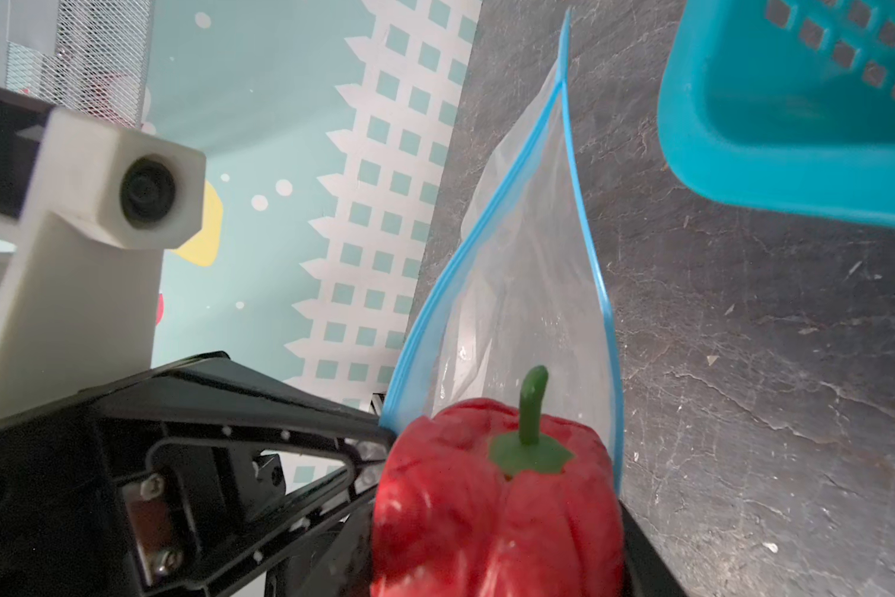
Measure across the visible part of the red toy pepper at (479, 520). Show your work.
Actual span ≈ 4.8 cm
Edge pixels: (374, 520), (620, 520)
Span in the image = 620 - 374 = 246 px
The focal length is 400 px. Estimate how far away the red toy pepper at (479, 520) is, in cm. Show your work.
Distance = focal length · actual span / span in the image = 400 · 4.8 / 246 = 7.8 cm
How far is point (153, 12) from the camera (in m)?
0.450
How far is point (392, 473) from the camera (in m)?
0.082
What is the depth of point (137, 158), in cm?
11.4
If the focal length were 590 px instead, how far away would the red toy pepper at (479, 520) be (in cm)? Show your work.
Distance = focal length · actual span / span in the image = 590 · 4.8 / 246 = 11.5 cm
